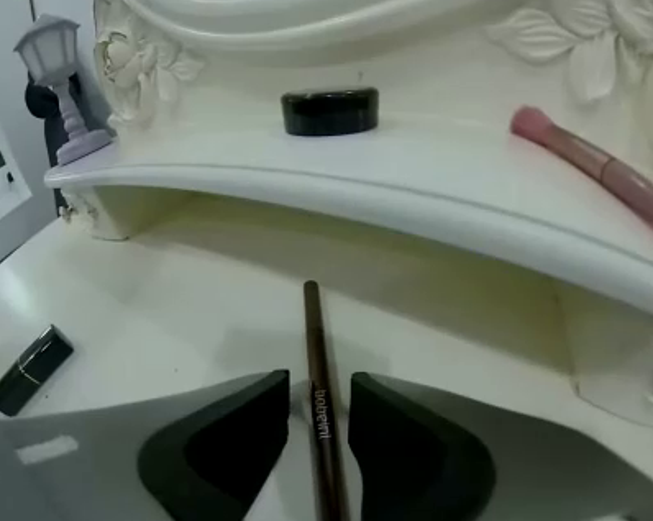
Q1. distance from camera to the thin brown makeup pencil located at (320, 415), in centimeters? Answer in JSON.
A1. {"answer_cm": 9.8}

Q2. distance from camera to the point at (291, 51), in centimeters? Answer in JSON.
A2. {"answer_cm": 13.6}

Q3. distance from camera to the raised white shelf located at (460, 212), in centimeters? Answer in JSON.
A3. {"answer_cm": 5.4}

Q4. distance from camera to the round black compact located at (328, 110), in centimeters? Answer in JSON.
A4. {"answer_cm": 9.9}

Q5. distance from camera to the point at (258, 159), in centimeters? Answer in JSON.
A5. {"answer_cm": 9.0}

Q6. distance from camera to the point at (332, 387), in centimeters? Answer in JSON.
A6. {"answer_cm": 11.1}

